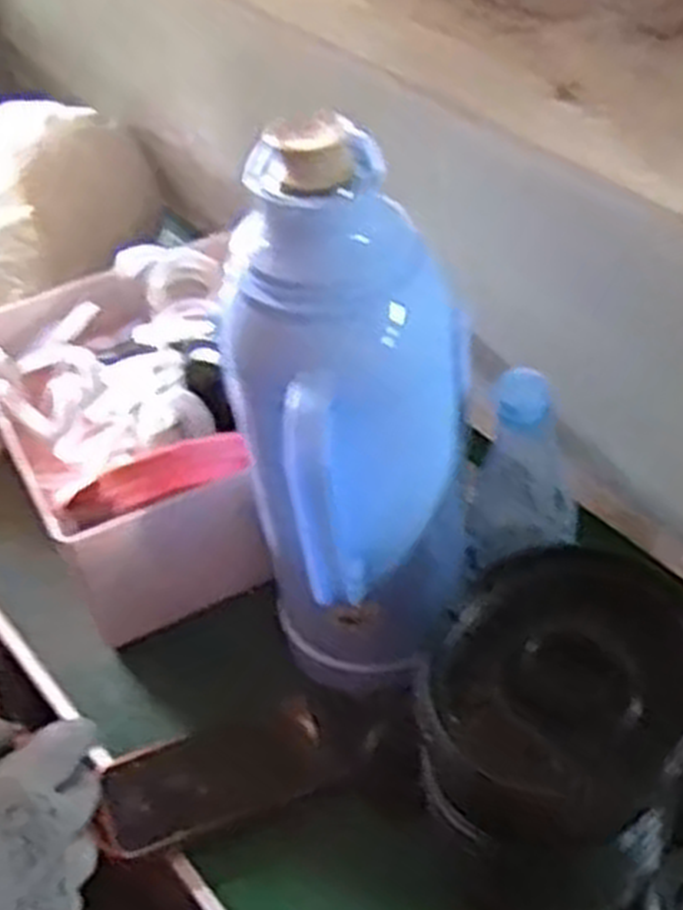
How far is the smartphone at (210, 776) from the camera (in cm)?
72.3
